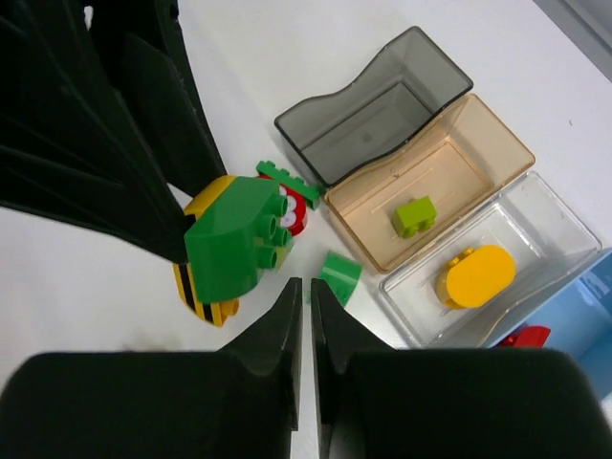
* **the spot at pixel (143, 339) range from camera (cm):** 34
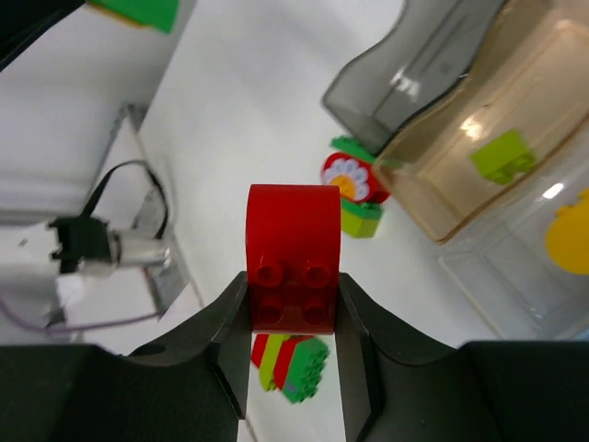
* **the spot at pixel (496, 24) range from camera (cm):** 22
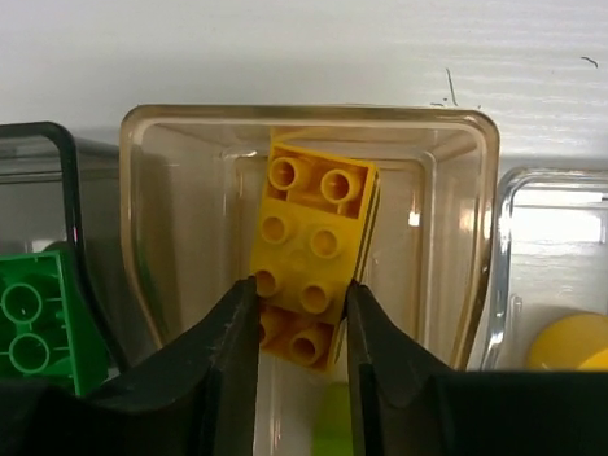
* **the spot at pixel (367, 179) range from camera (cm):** 13
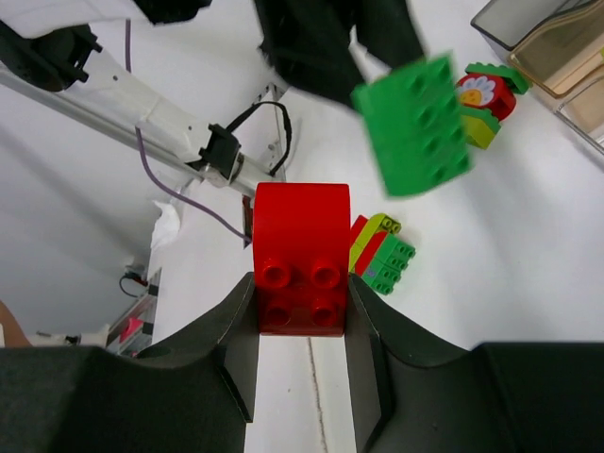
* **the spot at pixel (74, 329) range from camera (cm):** 155
